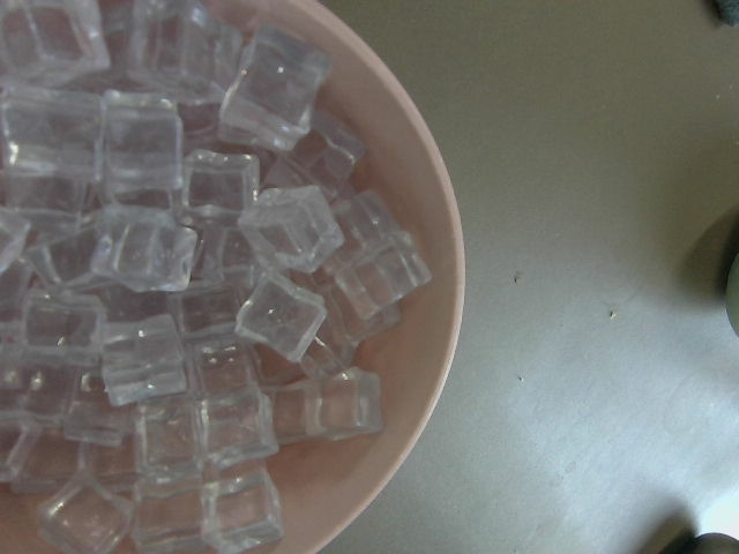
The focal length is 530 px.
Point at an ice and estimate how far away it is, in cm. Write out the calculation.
Position in the image: (268, 103)
Endpoints: (236, 79), (312, 105)
Size in the image = √((312 - 236)² + (105 - 79)²) = 80 px
Actual size ≈ 2.2 cm
Distance from the camera = focal length · actual size / size in the image = 530 · 2.2 / 80 = 14.6 cm
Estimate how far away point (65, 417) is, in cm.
18.2
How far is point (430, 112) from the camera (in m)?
0.258
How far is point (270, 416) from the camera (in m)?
0.202
